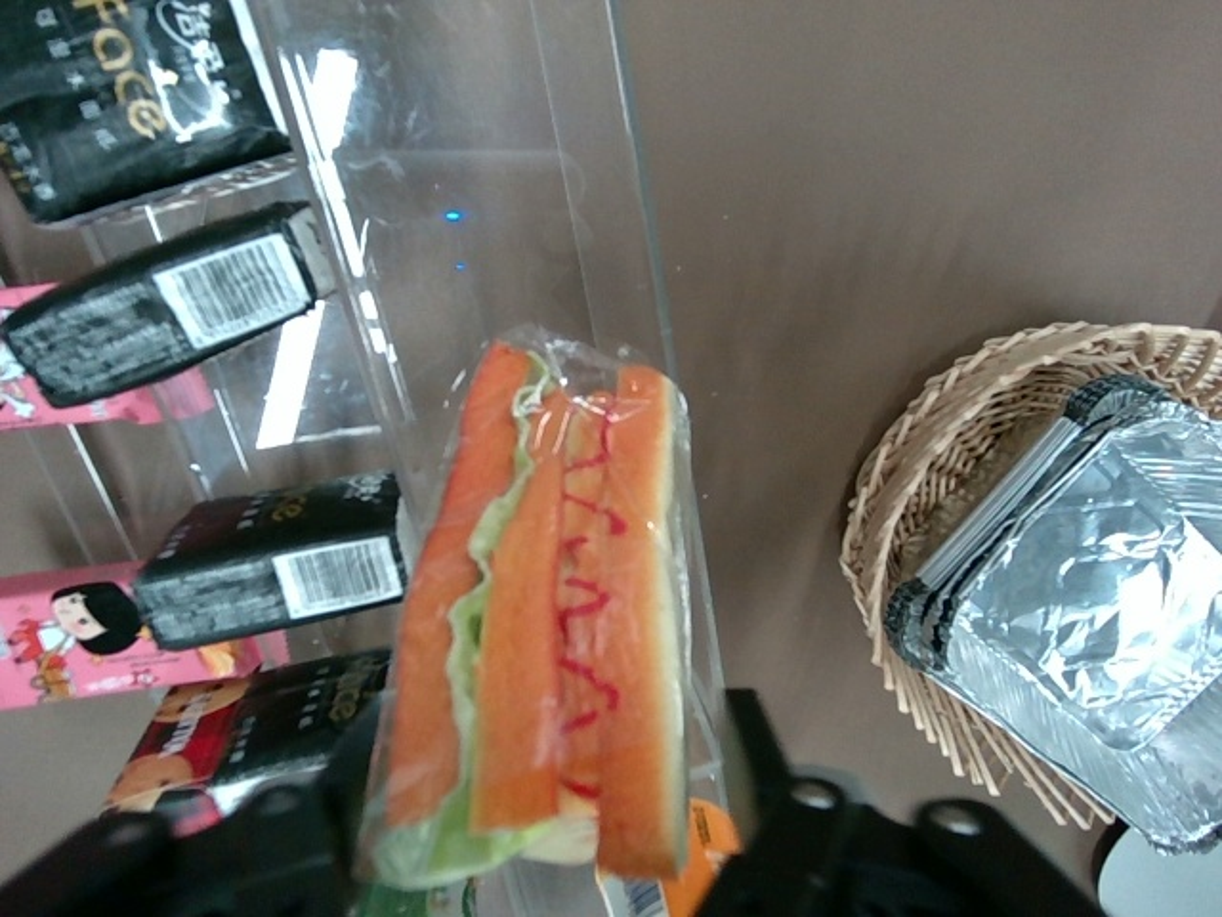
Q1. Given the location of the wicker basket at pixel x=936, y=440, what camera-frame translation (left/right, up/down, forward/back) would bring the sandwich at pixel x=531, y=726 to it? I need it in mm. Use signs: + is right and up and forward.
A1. 149, 49, 203

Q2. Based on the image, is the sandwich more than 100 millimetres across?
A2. No

